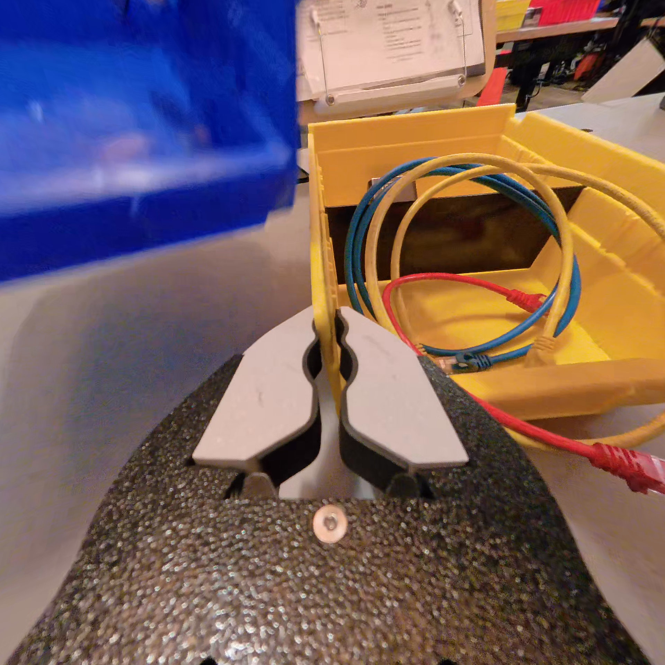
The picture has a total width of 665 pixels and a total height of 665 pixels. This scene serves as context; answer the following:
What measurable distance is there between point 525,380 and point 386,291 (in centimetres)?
9.7

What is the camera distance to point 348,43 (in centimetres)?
33.9

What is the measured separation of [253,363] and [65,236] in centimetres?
8.0

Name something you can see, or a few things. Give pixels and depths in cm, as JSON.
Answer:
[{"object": "grey table", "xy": [150, 324], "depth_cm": 25.5}, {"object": "yellow bin", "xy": [406, 136], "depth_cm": 29.5}]

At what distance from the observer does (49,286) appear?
0.304 m

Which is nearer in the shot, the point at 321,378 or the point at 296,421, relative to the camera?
the point at 296,421

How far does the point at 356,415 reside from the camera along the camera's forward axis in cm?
7.3

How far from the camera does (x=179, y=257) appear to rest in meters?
0.326

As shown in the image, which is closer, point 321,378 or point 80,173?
point 80,173

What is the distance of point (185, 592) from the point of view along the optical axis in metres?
0.041

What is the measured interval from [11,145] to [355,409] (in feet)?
0.823

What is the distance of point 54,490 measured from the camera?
0.165 m

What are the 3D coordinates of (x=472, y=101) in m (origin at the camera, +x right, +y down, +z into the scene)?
(1.805, -2.979, 3.595)

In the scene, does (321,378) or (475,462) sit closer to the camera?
(475,462)

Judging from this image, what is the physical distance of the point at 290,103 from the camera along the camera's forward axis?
11.3 cm

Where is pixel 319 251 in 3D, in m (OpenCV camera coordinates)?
(-0.006, -0.039, 0.135)

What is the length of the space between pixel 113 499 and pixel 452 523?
0.214 feet

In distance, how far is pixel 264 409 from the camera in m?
0.075
